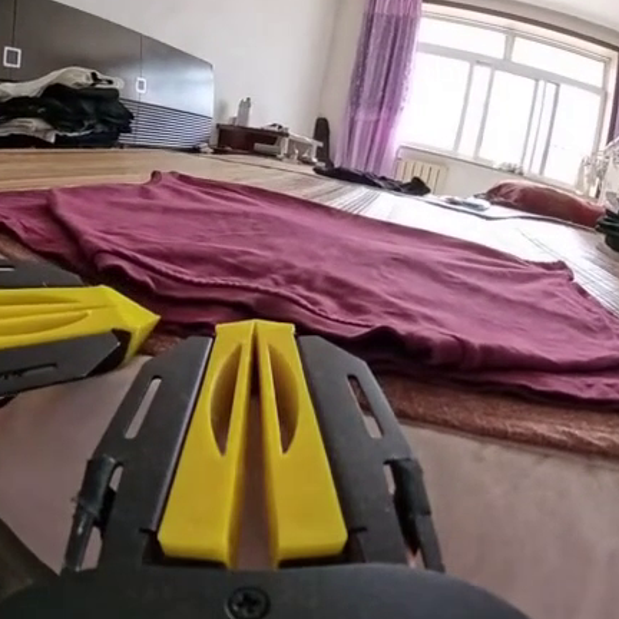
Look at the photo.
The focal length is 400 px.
From the spot at [489, 123] to the maroon short sleeve shirt near [343, 272] it is 4.73m.
Along the camera's viewing axis, the maroon short sleeve shirt near [343, 272] is 0.32m out.
Given the spot at [489, 123] and the spot at [583, 315], the farther one from the lens is the spot at [489, 123].
Of the two, the spot at [17, 75] and the spot at [346, 58], the farther is the spot at [346, 58].
distance from the spot at [284, 30] to the spot at [17, 75] is roughly 2.69m
The image puts the spot at [284, 30] at a depth of 3.03m.
